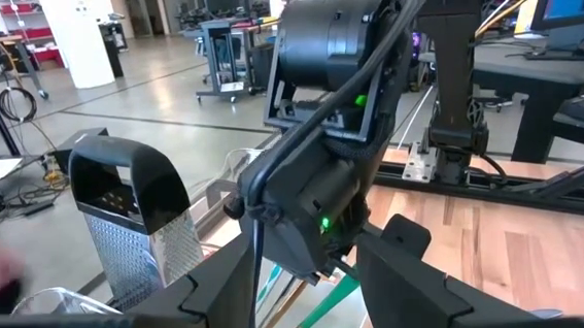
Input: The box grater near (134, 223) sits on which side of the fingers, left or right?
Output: left
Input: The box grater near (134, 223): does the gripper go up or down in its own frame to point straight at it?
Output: down
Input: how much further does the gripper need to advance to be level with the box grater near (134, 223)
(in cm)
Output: 16.8 cm
